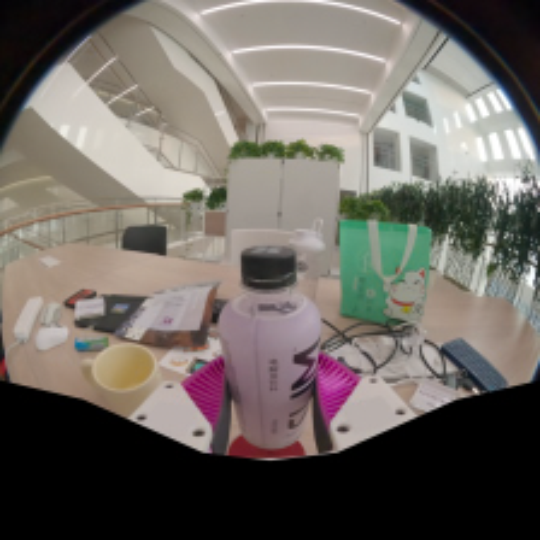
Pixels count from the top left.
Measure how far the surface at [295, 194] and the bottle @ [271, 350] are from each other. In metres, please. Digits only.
2.882
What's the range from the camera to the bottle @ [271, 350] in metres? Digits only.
0.085
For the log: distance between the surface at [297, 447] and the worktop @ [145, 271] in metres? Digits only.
0.823
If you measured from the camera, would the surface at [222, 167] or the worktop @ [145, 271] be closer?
worktop @ [145, 271]
